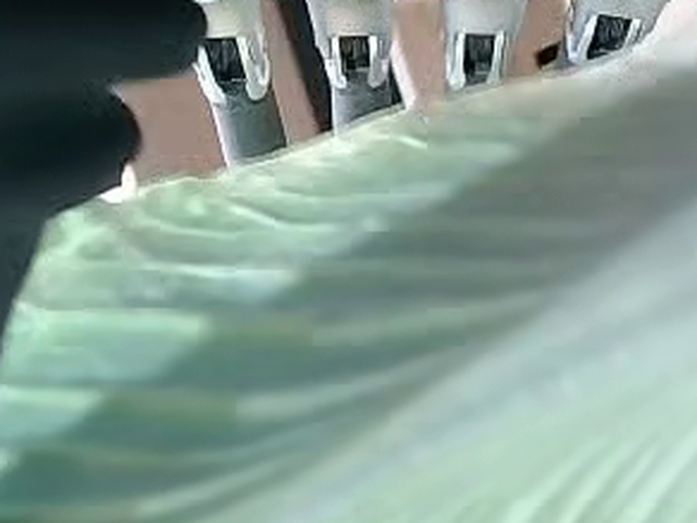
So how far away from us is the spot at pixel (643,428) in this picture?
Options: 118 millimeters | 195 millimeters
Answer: 118 millimeters
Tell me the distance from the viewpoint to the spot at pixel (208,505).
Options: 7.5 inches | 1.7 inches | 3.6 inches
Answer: 3.6 inches
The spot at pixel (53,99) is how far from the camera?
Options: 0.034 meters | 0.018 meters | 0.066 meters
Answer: 0.066 meters
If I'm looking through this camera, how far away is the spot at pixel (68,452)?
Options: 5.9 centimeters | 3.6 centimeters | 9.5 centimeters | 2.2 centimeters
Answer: 9.5 centimeters
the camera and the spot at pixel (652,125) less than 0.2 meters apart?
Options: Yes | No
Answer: Yes
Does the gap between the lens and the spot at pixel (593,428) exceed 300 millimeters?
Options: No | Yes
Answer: No
